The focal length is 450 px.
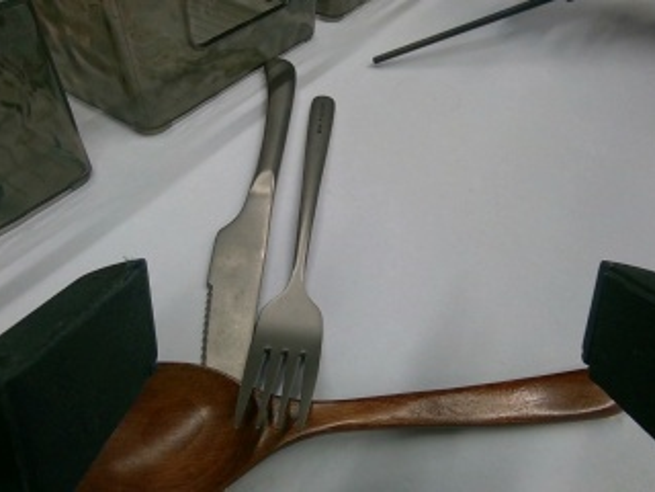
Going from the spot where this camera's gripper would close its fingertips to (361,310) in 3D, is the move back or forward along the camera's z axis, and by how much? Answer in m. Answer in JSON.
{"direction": "forward", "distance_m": 0.051}

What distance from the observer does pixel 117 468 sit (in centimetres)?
9.9

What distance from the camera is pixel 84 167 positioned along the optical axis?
0.19 metres

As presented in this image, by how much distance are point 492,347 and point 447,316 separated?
0.062 ft

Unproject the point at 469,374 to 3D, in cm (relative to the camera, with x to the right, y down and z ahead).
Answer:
(4.9, 4.4, 15.2)

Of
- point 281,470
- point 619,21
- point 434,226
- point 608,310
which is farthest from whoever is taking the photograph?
point 619,21

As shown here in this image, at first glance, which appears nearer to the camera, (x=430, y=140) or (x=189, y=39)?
(x=189, y=39)

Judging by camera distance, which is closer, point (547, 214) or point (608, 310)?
point (608, 310)

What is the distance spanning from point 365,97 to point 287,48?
0.06 m

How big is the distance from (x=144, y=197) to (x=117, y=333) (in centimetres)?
13.1

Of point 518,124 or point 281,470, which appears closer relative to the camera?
point 281,470

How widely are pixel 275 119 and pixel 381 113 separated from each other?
6.2 cm

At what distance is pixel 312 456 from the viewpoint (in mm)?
131

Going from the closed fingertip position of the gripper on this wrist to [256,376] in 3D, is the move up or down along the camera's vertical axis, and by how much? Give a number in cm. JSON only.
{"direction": "down", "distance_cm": 3.3}

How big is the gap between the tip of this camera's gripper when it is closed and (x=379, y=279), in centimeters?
6.3

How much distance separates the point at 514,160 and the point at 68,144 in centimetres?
21.1

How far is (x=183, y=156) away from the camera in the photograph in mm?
213

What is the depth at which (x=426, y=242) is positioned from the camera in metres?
0.19

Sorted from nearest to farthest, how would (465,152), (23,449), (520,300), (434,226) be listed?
(23,449), (520,300), (434,226), (465,152)

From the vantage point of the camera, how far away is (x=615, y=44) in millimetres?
336

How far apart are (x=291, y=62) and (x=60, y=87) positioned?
146mm

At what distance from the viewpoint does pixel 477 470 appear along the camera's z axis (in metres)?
0.13

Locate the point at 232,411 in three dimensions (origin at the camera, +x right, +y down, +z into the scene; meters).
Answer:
(-0.027, 0.047, 0.128)

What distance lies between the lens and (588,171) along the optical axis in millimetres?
232

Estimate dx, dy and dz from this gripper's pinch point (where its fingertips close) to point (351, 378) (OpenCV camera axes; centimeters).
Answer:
(-0.2, 3.6, 3.4)

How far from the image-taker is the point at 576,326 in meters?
0.17

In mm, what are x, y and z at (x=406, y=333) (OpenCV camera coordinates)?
(28, 31, 160)
